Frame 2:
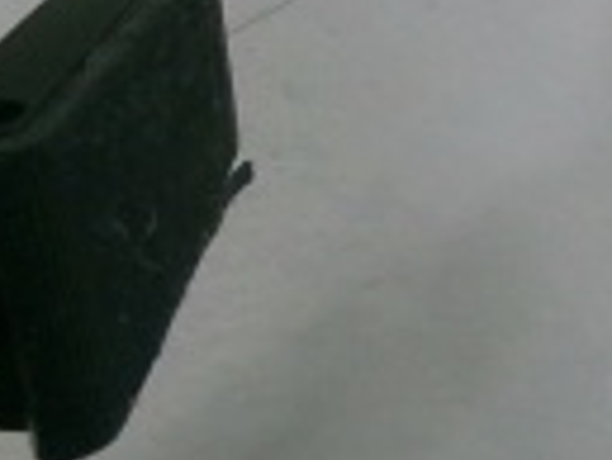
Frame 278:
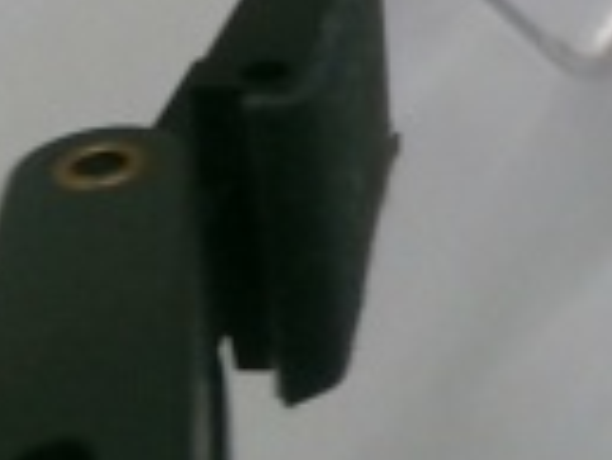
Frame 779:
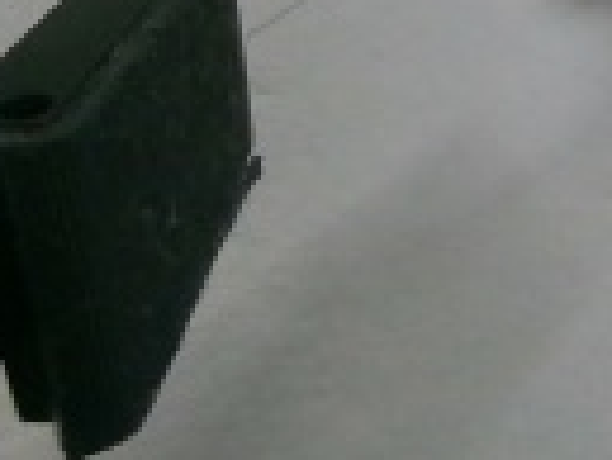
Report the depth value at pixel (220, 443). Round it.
Approximately 5 in.
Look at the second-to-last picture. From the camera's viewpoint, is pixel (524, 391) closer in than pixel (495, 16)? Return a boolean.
True
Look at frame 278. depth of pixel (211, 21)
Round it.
Approximately 8 in.
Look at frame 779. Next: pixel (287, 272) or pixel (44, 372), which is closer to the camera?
Pixel (44, 372).
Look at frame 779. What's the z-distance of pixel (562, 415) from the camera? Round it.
Approximately 5 in.
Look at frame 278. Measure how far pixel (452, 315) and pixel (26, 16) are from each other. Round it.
Approximately 4 in.
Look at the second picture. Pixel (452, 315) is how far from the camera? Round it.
Approximately 7 in.
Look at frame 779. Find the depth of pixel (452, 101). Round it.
Approximately 6 in.
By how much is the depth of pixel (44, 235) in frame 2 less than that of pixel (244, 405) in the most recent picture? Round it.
2 in.
